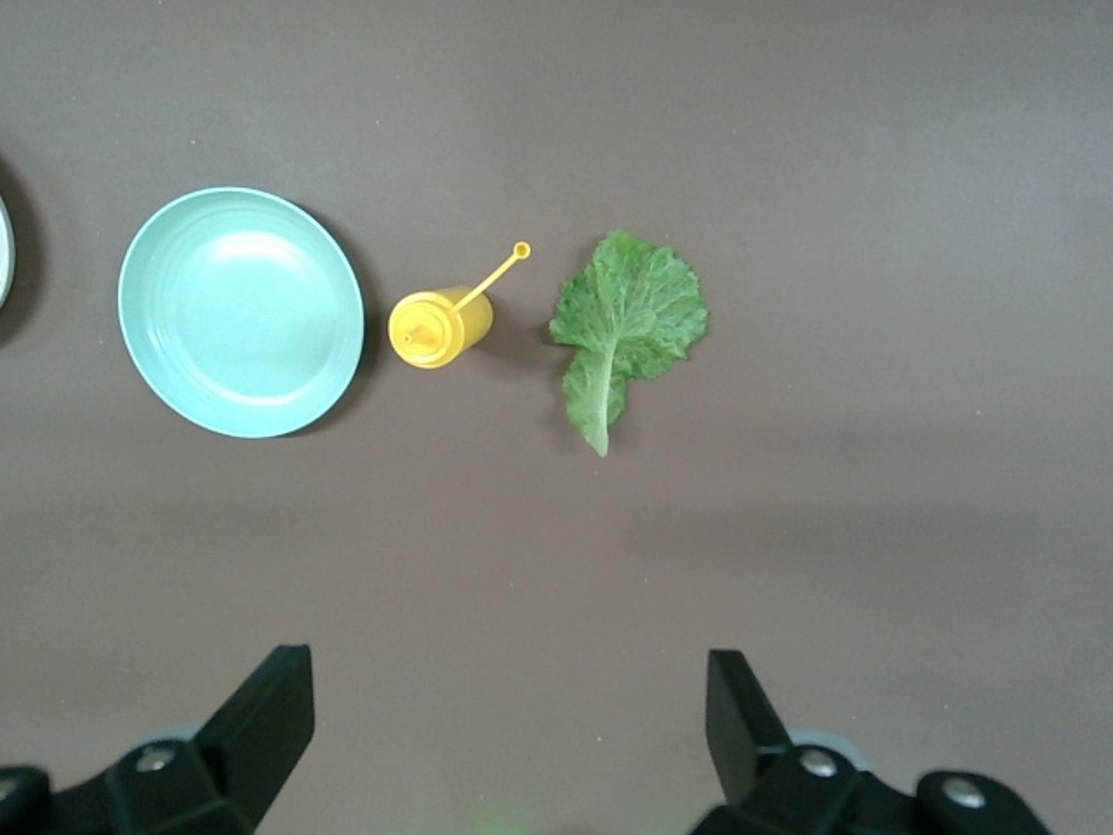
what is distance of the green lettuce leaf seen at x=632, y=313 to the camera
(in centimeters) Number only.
53
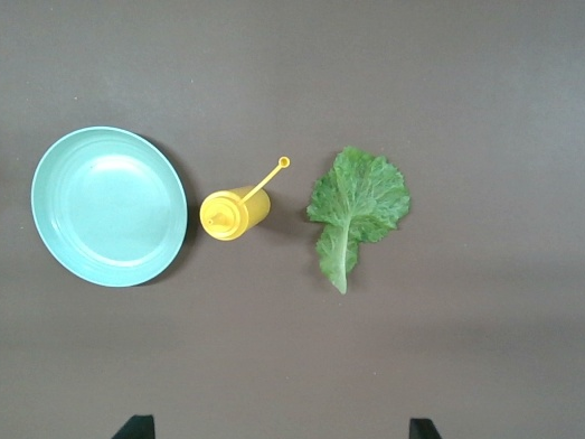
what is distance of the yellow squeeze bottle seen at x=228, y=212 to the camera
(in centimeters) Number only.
40
